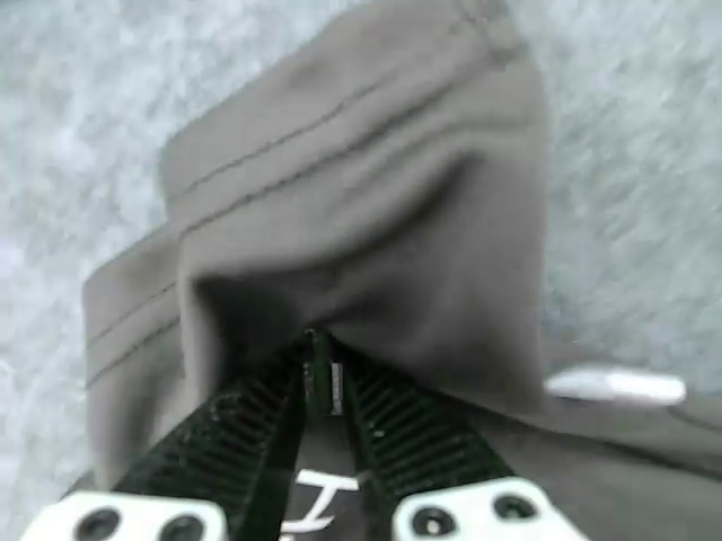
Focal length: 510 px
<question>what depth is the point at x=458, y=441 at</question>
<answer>9.0 centimeters</answer>
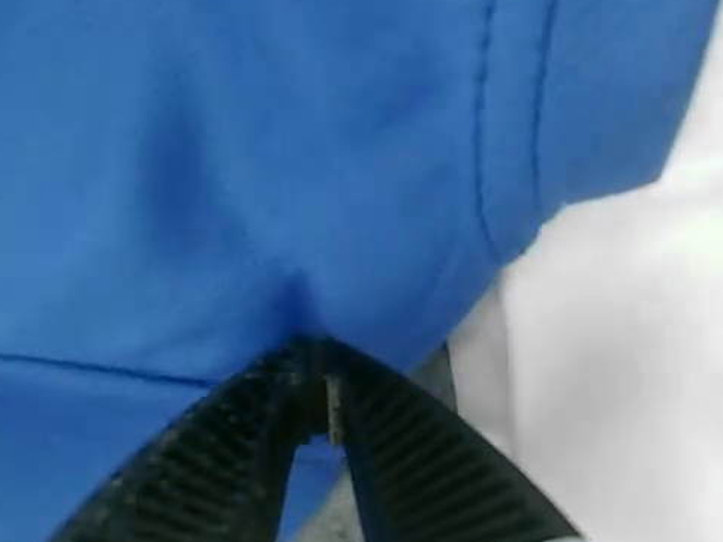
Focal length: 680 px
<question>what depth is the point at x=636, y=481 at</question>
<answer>12.2 centimeters</answer>
